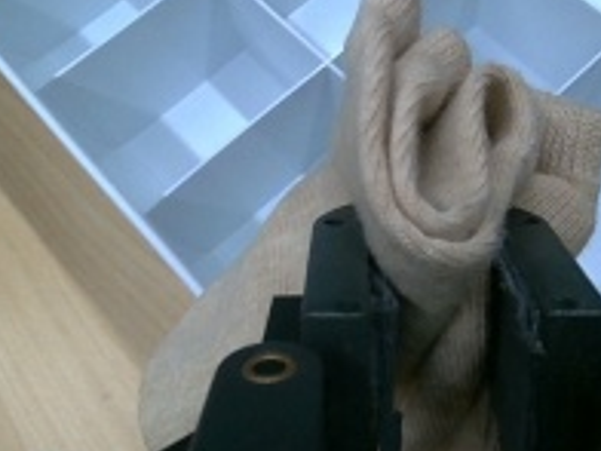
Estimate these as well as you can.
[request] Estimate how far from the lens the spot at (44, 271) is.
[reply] Somewhere near 27.5 centimeters.
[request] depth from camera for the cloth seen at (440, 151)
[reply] Its depth is about 8.7 centimeters.
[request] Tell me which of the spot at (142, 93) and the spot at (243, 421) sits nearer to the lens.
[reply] The spot at (243, 421).
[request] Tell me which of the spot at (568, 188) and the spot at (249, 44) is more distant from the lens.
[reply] The spot at (249, 44), it's more distant.
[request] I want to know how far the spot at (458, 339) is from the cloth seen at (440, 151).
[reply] That's roughly 2.5 centimeters.
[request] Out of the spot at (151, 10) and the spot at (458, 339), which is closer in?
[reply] That's the spot at (458, 339).
